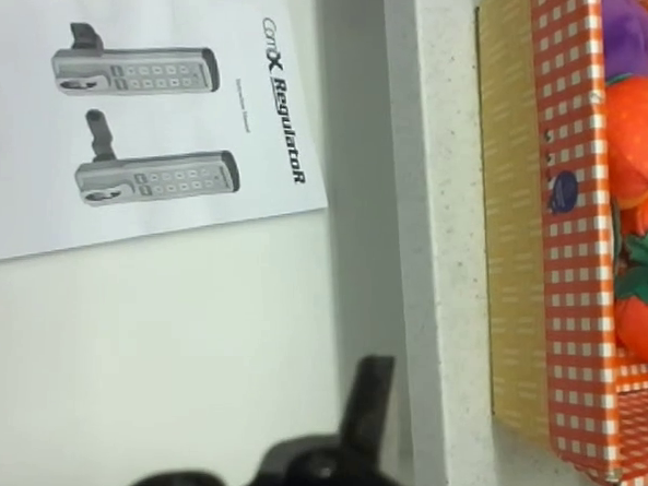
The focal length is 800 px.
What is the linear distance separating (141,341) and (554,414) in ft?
0.80

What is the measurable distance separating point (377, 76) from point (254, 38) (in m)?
0.09

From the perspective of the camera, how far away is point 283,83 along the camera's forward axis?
53.0cm

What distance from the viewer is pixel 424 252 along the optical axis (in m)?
0.40

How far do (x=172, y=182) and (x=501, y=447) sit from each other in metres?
0.24

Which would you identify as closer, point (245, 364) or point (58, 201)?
point (58, 201)

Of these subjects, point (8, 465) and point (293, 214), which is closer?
point (8, 465)

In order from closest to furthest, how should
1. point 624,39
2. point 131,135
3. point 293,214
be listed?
point 624,39 < point 131,135 < point 293,214

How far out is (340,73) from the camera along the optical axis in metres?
0.55

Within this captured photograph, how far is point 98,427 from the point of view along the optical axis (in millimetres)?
465

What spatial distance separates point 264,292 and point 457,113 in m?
0.18

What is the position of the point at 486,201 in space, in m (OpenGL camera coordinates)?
(0.085, 0.022, -0.411)

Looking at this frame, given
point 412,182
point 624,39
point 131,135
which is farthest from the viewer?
point 131,135

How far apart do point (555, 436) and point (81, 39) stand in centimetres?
33.6

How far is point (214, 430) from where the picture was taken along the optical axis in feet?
1.61

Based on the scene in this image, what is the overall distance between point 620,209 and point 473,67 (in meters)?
0.11

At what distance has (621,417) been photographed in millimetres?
393

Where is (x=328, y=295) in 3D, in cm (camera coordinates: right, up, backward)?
(0.4, -3.5, -53.2)

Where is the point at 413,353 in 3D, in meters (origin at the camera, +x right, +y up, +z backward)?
(0.047, -0.058, -0.414)

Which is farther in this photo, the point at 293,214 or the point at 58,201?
the point at 293,214

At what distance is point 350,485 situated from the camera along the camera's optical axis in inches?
4.34

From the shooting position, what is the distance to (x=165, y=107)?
0.49m

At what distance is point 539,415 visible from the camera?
36.1 cm
